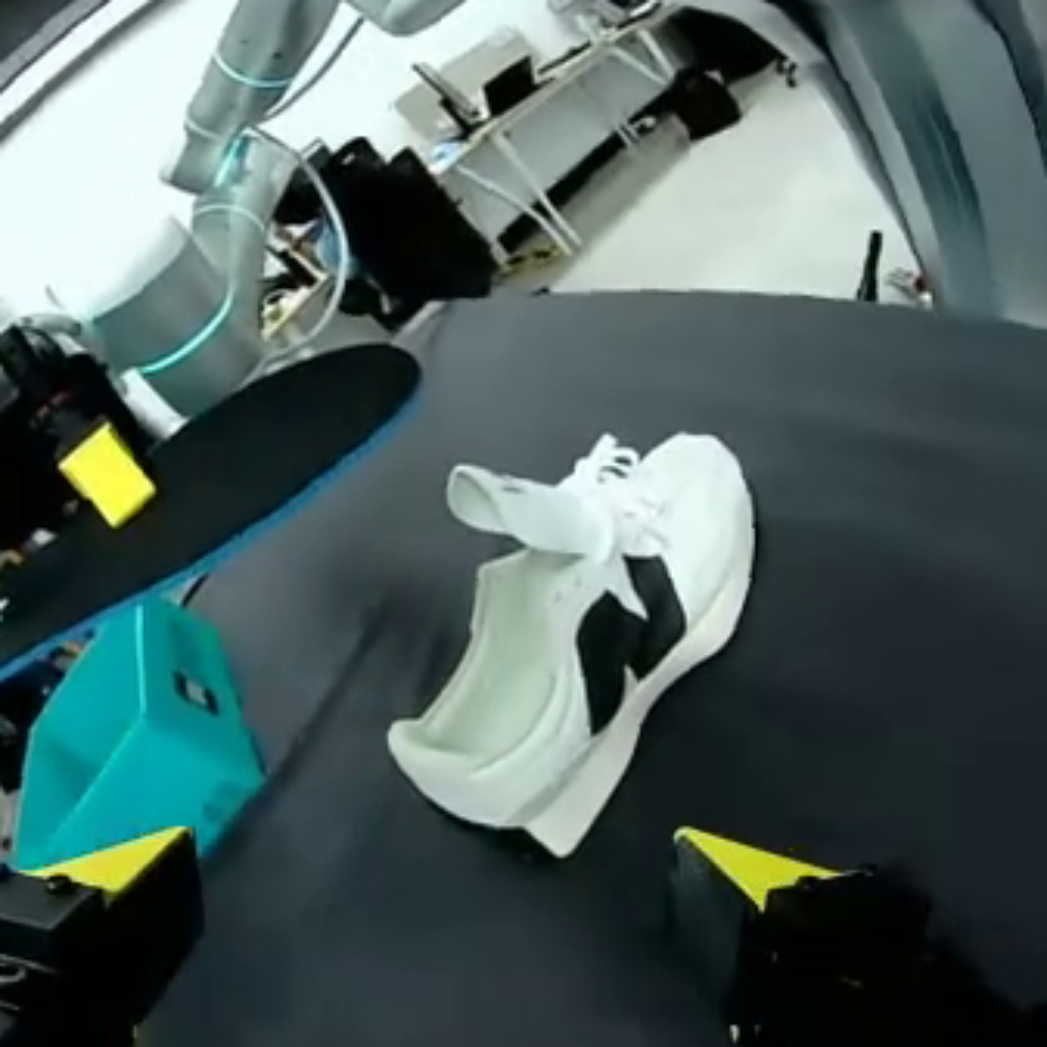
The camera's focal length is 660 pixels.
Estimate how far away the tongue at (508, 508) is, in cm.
36.5
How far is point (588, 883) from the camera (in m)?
0.33
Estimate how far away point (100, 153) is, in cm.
238.1
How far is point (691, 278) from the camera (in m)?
2.06
